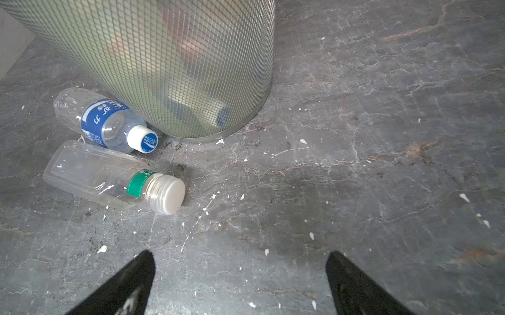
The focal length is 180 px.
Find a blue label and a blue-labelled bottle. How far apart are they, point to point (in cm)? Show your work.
Blue label: at (150, 141), depth ≈ 23.3 cm
Blue-labelled bottle: at (97, 116), depth ≈ 22.3 cm
Difference across the image ≈ 6.8 cm
Depth difference = 23.3 − 22.3 = 1.0 cm
Distance = √(difference across the image² + depth difference²) = √(6.8² + 1.0²) = 6.9 cm
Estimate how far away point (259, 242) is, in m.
0.194
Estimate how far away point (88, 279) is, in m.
0.215
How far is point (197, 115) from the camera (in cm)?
20.2
